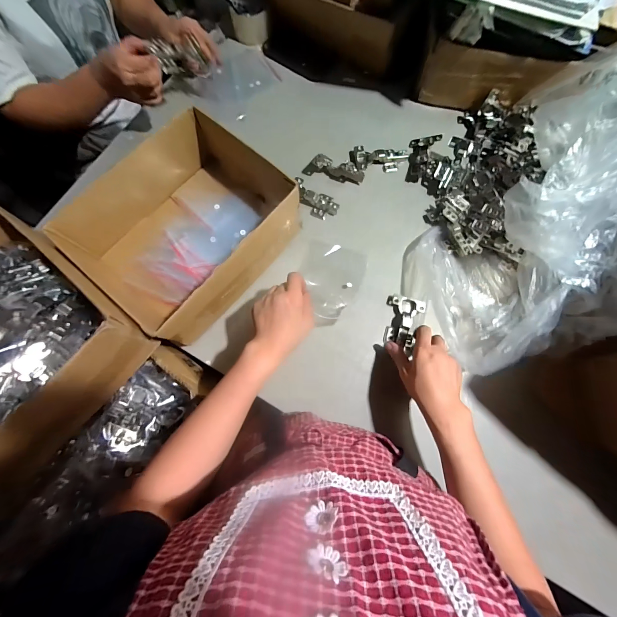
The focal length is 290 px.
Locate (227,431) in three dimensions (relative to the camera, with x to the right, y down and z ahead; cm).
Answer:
(-10.4, 15.8, 36.8)

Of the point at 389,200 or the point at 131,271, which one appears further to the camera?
the point at 389,200

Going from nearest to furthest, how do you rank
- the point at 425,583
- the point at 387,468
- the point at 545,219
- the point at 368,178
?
the point at 425,583 → the point at 387,468 → the point at 545,219 → the point at 368,178

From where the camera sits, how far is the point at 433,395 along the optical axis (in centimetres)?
39.4

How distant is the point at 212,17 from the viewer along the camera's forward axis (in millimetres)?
773

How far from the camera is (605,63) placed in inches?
19.78

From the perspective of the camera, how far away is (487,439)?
1.654ft

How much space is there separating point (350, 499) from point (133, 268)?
0.526m

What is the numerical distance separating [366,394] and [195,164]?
54.7 centimetres

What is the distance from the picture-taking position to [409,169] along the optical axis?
0.602m

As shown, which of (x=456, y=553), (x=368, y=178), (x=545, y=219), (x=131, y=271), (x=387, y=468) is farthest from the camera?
(x=368, y=178)

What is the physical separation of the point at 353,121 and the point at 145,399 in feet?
2.269

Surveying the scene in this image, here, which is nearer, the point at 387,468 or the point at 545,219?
the point at 387,468

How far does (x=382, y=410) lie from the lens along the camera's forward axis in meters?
0.490

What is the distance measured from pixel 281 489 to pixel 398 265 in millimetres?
436

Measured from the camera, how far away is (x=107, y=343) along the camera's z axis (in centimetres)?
34.5

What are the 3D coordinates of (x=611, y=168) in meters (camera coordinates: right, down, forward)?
(0.424, -0.196, 0.401)

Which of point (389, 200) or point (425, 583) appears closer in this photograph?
point (425, 583)

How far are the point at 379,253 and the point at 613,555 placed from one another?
2.033ft

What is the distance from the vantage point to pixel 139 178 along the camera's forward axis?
50.3cm

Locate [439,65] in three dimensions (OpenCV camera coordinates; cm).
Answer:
(25.7, -47.9, 56.5)

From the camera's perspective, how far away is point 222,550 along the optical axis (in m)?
0.199

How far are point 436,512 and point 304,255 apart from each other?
427 millimetres
